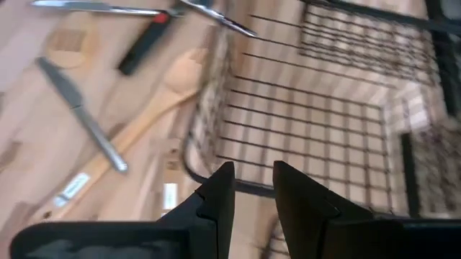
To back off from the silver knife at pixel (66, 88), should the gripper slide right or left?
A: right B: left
A: right

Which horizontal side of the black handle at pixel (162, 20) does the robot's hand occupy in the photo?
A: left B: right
B: right

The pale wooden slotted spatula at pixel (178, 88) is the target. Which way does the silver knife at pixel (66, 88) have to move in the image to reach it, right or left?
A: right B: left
A: right

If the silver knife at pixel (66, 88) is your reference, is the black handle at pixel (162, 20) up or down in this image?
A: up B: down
A: up

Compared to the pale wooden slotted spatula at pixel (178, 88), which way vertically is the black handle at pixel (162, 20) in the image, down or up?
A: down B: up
B: up

